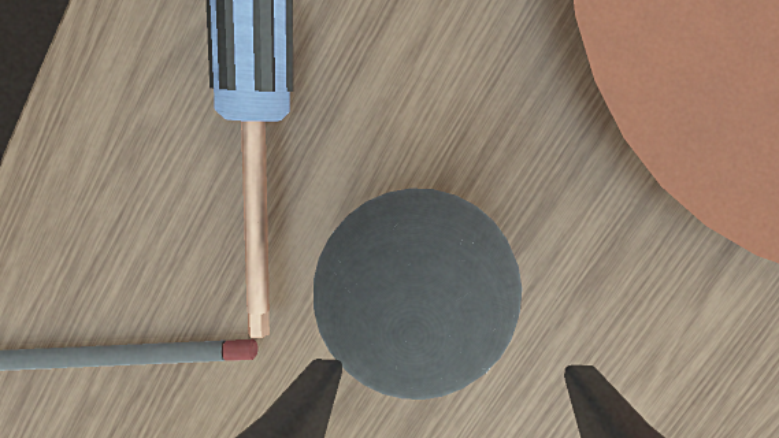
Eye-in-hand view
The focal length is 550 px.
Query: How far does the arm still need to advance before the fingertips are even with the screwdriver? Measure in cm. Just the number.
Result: 7.4
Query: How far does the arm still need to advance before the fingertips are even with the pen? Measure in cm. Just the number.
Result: 9.0
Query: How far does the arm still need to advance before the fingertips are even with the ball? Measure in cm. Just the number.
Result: 3.3
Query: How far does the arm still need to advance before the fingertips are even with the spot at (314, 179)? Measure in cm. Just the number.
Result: 9.9
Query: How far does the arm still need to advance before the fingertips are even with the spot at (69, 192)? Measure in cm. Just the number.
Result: 9.7
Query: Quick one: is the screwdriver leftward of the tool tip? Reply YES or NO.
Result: YES
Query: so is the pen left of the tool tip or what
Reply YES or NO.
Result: YES
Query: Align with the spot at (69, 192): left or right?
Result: left
